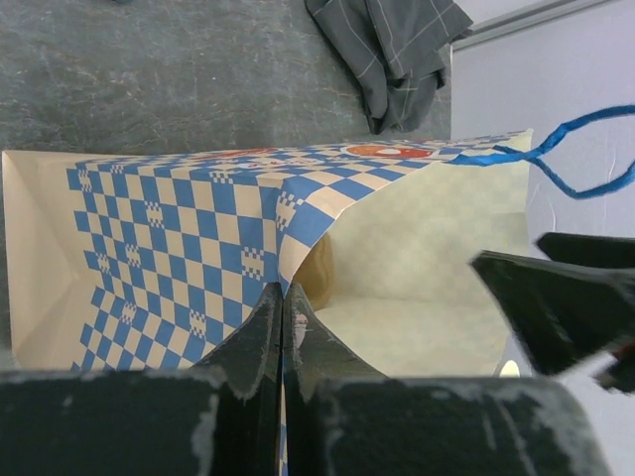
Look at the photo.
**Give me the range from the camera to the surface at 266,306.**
118 millimeters

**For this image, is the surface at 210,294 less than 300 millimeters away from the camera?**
yes

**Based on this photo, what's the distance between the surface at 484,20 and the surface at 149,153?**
689 millimeters

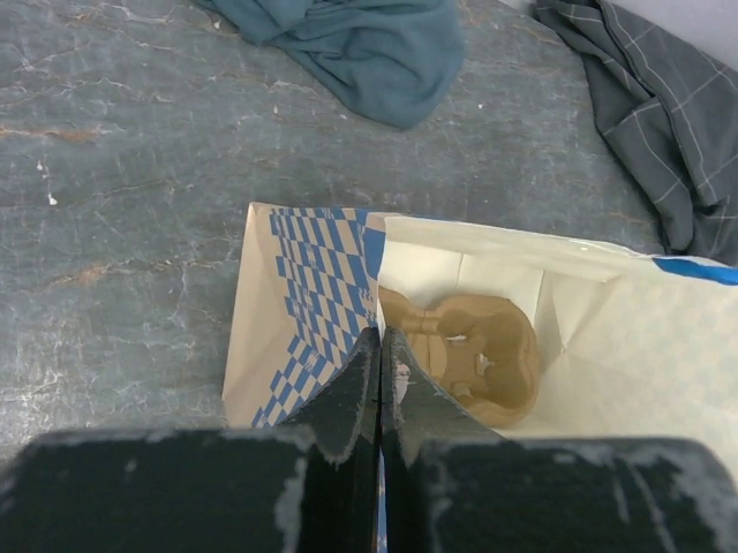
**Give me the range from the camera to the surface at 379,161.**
451 millimeters

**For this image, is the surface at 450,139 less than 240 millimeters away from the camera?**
no

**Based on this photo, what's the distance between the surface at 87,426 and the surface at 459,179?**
370 millimeters

